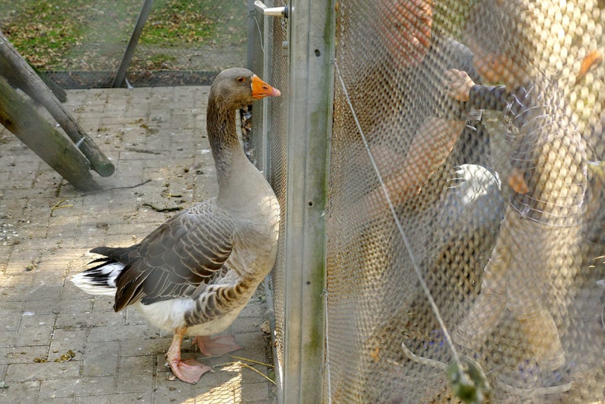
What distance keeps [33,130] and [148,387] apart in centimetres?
223

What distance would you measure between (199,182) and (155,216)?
1.78 ft

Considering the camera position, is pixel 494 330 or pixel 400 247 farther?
pixel 400 247

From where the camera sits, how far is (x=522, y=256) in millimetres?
799

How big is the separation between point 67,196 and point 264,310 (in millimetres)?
1956

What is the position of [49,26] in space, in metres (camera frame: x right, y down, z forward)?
(-2.96, -2.05, 7.36)

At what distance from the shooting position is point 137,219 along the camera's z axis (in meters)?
4.38

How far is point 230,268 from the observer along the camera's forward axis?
2.89 meters

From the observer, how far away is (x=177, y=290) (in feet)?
9.57

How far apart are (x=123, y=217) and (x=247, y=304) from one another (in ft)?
4.17

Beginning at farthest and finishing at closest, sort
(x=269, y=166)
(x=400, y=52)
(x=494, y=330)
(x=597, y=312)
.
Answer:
1. (x=269, y=166)
2. (x=400, y=52)
3. (x=494, y=330)
4. (x=597, y=312)

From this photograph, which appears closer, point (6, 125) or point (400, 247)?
point (400, 247)

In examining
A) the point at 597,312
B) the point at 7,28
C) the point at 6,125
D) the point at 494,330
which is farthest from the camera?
the point at 7,28

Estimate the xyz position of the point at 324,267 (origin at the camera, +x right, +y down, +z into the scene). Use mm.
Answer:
(70, 206, 1998)

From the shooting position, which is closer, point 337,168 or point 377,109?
point 377,109

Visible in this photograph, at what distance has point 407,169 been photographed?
3.84 ft

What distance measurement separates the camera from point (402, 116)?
1182 mm

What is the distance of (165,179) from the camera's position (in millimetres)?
4879

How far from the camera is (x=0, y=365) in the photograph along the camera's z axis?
3084 millimetres

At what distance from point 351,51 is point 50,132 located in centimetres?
344

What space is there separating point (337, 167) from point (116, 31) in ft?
19.3

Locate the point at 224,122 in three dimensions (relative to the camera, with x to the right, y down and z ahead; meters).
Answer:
(-0.37, -0.38, 2.99)

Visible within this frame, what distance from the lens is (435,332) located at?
1.03 metres
